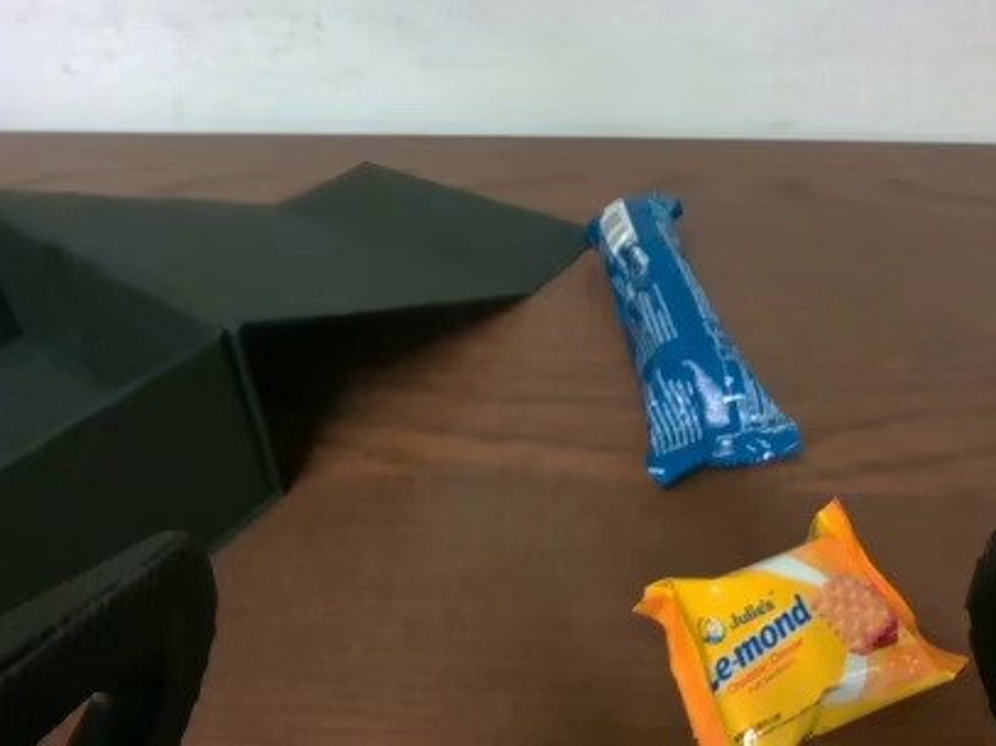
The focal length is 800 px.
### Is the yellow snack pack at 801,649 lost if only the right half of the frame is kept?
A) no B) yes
A

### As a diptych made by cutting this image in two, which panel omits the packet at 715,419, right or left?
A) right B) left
B

